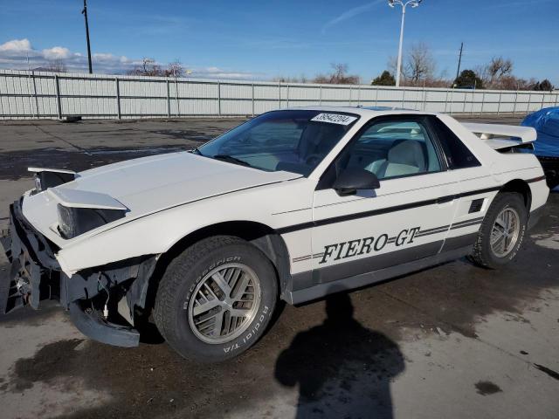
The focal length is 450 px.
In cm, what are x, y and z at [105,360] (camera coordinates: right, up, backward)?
(-111, -96, -290)

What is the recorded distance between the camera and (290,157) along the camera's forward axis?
3.49 metres

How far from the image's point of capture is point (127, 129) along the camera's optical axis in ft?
65.0

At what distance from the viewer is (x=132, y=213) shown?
8.41 ft

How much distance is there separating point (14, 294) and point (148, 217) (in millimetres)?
1219

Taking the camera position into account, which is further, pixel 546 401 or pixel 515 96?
pixel 515 96

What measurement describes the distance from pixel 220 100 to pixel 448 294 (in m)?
25.6

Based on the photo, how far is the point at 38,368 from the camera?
277cm

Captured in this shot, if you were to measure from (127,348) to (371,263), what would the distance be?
71.7 inches

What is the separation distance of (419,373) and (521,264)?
2694 millimetres

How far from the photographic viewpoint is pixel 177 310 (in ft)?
8.57

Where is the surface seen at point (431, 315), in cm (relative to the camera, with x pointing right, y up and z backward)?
(121, -85, -362)

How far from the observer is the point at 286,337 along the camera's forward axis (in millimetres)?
3215

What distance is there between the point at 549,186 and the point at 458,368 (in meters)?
6.66

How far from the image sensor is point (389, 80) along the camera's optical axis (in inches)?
2120

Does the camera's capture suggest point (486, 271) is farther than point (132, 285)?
Yes

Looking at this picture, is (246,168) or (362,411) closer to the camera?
(362,411)

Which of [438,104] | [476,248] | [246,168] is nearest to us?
[246,168]

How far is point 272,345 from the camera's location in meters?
3.11

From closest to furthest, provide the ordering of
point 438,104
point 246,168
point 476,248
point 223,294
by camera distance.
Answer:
point 223,294 < point 246,168 < point 476,248 < point 438,104

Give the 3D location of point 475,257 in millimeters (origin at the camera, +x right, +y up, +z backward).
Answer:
(1917, -465, -4438)

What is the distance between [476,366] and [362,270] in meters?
0.97

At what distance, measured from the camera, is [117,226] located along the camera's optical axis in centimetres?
245
